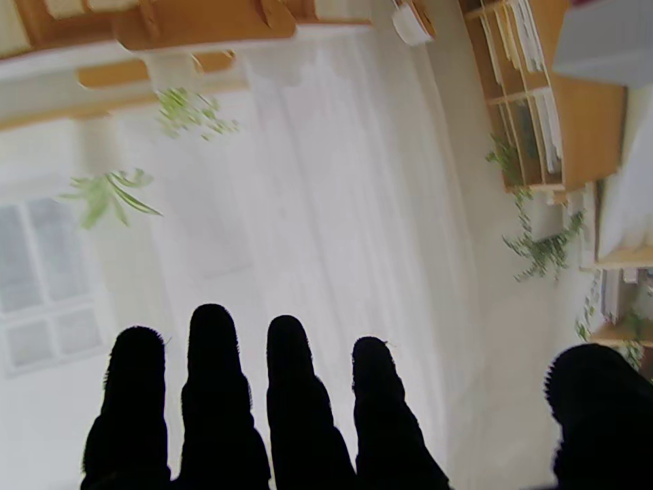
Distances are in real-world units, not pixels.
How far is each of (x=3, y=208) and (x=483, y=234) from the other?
19.75 inches

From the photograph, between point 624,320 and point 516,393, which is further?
point 624,320

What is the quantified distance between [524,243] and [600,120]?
23.3cm

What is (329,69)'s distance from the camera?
41.1 cm

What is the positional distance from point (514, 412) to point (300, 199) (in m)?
0.418

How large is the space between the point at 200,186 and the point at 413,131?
0.249 metres

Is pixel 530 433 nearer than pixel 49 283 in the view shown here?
No

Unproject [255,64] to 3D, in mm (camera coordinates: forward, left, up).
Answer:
(386, 74, 187)

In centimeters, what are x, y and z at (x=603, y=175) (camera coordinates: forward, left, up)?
(55.8, -41.6, 10.5)

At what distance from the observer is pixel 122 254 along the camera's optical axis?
34.5 cm

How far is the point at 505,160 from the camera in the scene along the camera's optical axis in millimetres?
474

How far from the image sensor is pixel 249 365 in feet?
1.219

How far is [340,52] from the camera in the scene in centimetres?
41.6

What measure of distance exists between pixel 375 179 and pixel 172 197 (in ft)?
0.703

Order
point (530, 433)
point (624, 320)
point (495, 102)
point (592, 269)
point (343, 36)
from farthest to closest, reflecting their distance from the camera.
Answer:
point (624, 320) → point (592, 269) → point (530, 433) → point (495, 102) → point (343, 36)

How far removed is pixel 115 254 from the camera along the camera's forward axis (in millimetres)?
344

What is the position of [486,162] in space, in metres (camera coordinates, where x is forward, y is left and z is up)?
(0.464, -0.200, 0.102)

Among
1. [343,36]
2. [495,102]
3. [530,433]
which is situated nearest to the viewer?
[343,36]

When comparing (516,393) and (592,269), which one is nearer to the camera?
(516,393)

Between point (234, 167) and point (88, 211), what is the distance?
13.9cm

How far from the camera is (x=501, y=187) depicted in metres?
0.471

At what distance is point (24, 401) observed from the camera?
0.323m

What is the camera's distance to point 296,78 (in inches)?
15.68
